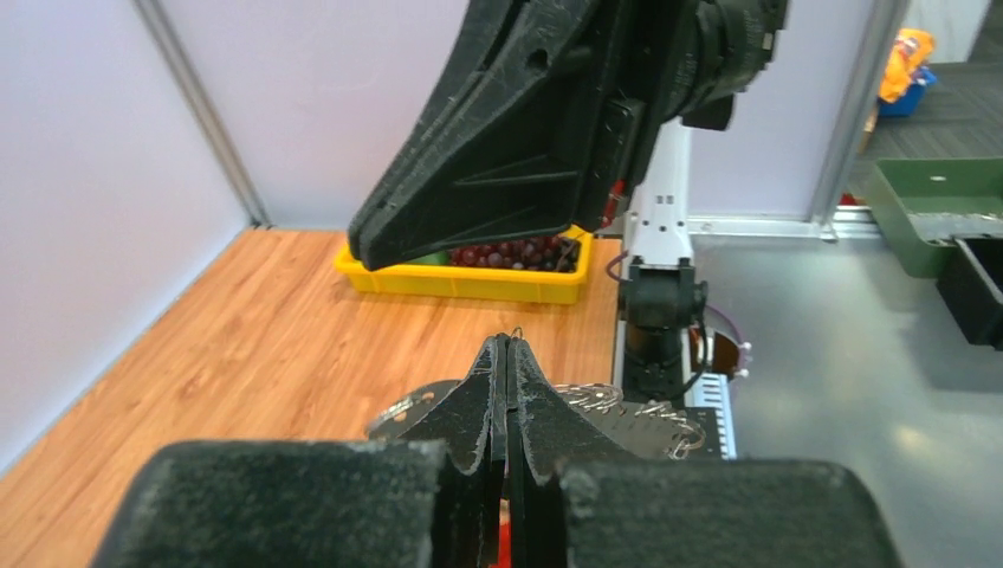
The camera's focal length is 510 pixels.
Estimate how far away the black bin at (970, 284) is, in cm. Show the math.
Actual span ≈ 12.6 cm
Edges: (970, 238), (970, 342)
Span in pixels = 342 − 238 = 104 px
Distance from the camera = focal length × actual span / span in pixels = 510 × 12.6 / 104 = 61.8 cm
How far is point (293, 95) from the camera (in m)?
0.850
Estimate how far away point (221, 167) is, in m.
0.938
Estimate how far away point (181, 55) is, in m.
0.825
